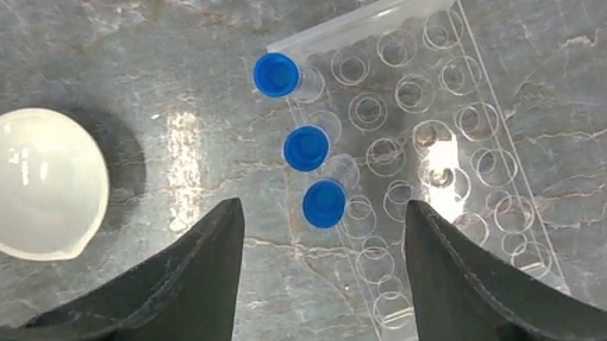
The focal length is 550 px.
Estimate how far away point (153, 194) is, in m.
0.251
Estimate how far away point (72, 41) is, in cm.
25.0
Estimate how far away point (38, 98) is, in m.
0.252
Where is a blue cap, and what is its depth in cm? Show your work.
Pixel: (326, 197)
Edge pixels: (313, 225), (335, 181)
Apparent size = sqrt((335 - 313)^2 + (225 - 181)^2) = 49 px
True size ≈ 1.4 cm
Depth = focal length * true size / apparent size = 550 * 1.4 / 49 = 15.7 cm
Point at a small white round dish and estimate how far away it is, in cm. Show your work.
Pixel: (34, 185)
Edge pixels: (34, 109), (34, 259)
Apparent size = 259 - 109 = 150 px
True size ≈ 6.4 cm
Depth = focal length * true size / apparent size = 550 * 6.4 / 150 = 23.5 cm
